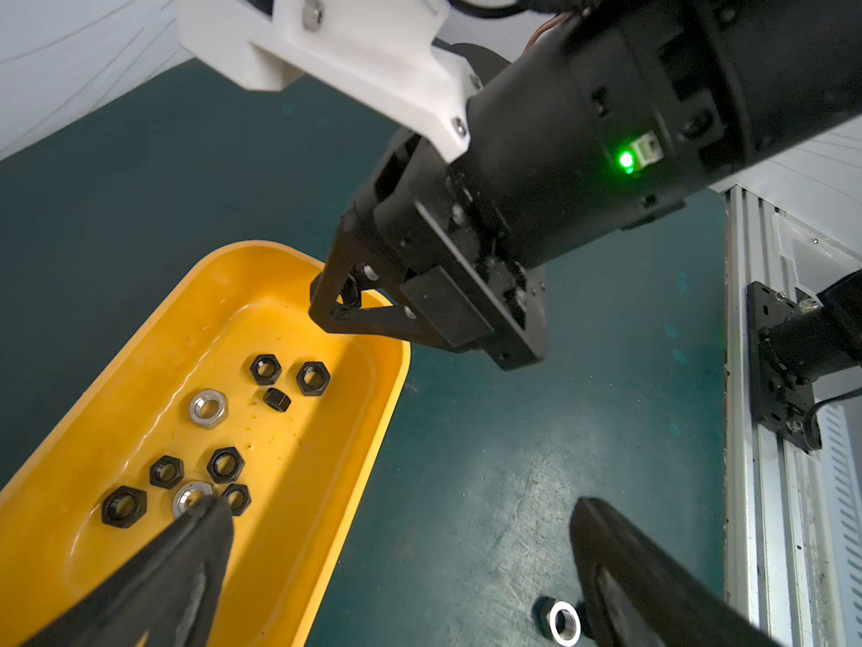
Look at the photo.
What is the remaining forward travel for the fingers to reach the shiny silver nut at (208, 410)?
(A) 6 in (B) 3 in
(A)

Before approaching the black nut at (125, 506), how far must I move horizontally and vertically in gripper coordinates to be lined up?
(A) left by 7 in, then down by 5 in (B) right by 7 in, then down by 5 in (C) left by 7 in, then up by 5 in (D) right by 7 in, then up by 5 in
(A)

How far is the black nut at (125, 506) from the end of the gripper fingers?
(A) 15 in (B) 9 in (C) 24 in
(B)

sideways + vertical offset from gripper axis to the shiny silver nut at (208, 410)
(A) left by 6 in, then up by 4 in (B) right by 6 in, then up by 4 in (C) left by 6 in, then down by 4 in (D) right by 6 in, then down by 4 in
(C)

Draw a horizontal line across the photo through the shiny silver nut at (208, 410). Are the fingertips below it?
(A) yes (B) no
(A)

